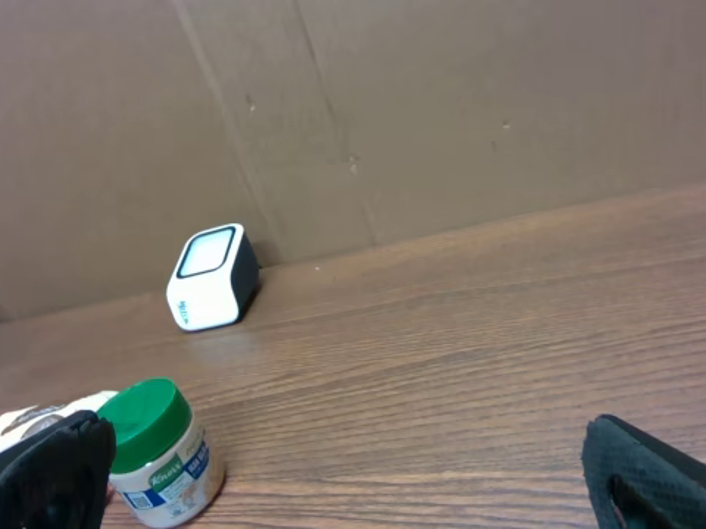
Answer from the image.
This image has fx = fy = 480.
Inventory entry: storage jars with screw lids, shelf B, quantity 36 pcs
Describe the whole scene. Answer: A brown wood-grain surface runs up to a plain tan, cardboard-like panel at the back. A small white and black box-shaped object sits near the panel, and a white jar with a green lid stands at the lower left next to a partly hidden white item. Dark gripper fingers show at the lower left and lower right edges.
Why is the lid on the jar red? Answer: The jar's lid is actually green, not red.
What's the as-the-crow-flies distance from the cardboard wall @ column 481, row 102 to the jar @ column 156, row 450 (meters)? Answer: 0.473 m
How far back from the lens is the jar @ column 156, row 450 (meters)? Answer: 0.303 m
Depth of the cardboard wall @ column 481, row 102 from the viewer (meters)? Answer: 0.543 m
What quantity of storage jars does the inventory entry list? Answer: The entry lists 36 pcs of storage jars.
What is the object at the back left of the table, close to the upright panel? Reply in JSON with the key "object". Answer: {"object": "small white and black box-shaped item with a light square panel on top"}
